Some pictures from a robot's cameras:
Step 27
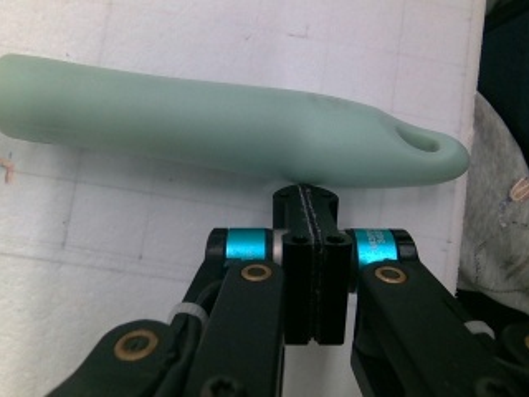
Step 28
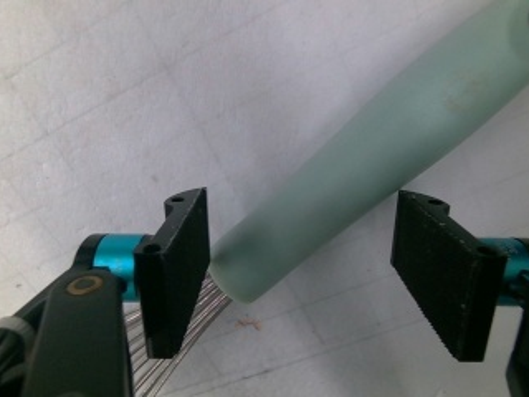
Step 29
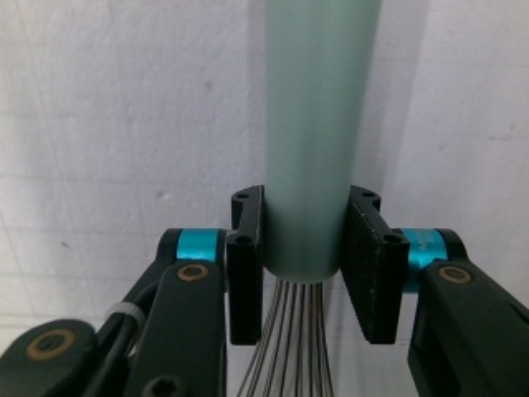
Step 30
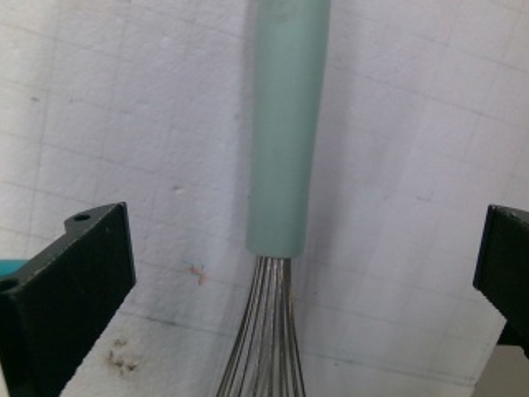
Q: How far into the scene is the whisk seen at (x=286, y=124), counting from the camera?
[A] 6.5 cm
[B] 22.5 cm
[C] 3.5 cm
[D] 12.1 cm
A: D
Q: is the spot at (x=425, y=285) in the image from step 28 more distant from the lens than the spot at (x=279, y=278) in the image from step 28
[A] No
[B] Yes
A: A
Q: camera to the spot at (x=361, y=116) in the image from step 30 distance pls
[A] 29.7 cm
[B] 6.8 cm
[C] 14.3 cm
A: C
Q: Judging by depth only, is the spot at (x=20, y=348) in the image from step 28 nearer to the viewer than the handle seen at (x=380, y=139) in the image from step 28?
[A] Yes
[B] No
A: A
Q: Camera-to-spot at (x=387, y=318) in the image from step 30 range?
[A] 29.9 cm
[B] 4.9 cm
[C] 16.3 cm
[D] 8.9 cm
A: C
